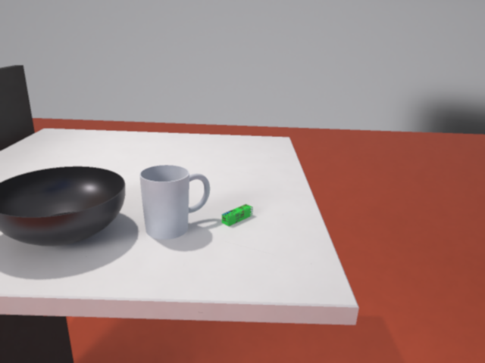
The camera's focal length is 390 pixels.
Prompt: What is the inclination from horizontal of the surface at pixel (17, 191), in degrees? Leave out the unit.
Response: 75

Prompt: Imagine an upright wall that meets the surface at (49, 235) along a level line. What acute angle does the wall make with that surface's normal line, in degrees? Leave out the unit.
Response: 68

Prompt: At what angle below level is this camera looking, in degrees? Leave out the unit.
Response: 22

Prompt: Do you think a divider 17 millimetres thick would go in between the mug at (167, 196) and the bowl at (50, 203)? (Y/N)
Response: Y.

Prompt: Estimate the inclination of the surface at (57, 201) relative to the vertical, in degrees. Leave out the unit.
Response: 48

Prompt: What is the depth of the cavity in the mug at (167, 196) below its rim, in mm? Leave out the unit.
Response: 91

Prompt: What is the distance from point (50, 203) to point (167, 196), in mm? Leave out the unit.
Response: 222

